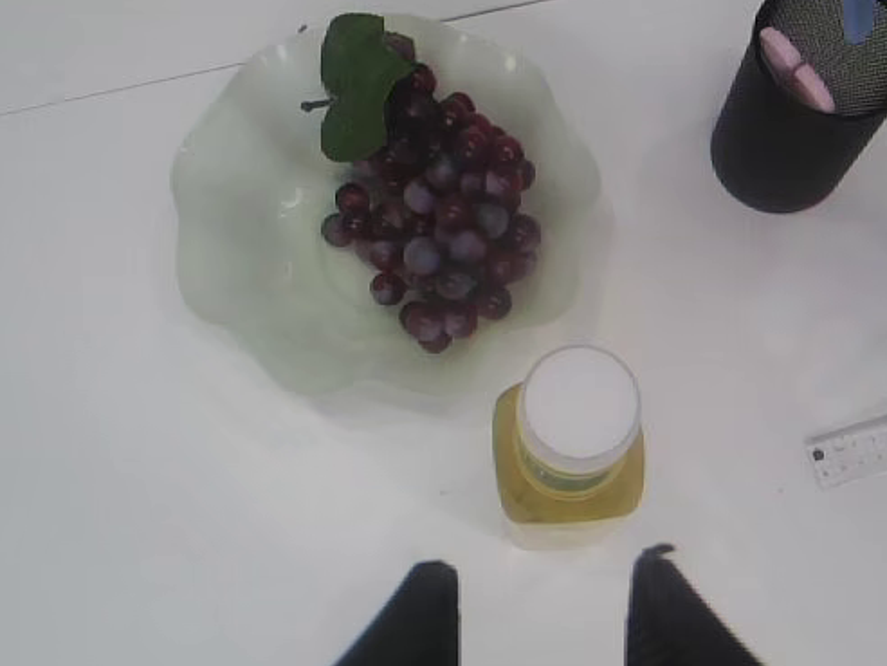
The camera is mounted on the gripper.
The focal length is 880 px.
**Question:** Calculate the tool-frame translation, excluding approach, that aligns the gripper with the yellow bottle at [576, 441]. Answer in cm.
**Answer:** 1.2 cm to the right; 4.1 cm down

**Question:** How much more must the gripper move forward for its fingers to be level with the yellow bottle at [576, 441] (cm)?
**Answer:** Approx. 15.2 cm

